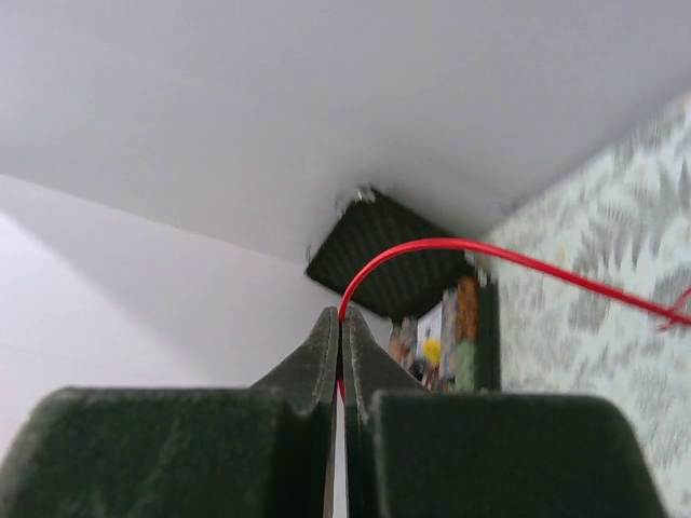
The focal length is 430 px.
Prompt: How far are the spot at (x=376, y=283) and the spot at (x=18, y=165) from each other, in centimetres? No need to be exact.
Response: ~69 cm.

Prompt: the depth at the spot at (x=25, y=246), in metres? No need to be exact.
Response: ~0.75 m.

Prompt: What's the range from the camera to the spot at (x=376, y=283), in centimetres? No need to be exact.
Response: ~79 cm.

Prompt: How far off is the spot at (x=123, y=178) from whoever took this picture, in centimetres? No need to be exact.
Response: ~75 cm.

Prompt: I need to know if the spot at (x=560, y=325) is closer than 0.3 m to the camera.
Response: No.

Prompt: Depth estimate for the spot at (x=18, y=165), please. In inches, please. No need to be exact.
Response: ~30 in.

